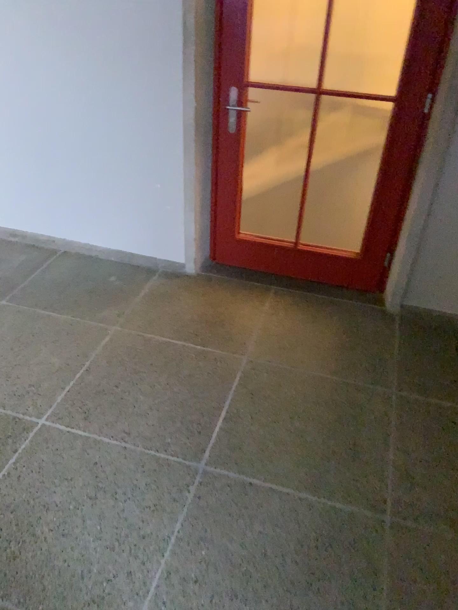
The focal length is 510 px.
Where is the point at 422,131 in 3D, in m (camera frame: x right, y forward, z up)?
(0.95, 2.46, 0.82)

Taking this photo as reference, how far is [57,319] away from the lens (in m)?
2.75

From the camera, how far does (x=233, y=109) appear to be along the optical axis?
2.70 m

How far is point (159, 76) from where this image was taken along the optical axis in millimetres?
2561

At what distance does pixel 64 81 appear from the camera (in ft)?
8.95

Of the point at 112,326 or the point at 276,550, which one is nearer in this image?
the point at 276,550

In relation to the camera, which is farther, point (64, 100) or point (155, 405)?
point (64, 100)

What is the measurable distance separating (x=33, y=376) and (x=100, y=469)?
65cm

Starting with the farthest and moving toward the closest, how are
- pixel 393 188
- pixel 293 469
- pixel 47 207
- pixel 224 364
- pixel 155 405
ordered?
pixel 47 207, pixel 393 188, pixel 224 364, pixel 155 405, pixel 293 469

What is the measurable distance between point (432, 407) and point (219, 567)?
122 cm

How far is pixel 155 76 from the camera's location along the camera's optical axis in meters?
2.57

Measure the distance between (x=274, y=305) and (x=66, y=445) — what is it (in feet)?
4.57

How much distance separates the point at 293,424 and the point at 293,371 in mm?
333

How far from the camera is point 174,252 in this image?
3.13 m

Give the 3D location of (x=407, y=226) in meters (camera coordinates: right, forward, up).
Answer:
(0.92, 2.59, 0.37)

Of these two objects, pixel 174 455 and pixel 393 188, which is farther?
pixel 393 188

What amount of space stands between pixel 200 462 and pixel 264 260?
1472 mm

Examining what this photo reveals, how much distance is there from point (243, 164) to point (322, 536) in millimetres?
1965

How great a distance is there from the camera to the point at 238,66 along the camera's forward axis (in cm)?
257

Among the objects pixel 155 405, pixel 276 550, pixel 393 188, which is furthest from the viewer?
pixel 393 188

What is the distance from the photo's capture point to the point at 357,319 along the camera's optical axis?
2.84 m

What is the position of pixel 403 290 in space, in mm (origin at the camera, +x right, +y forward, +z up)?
(977, 2820, 43)

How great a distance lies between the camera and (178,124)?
2.66m
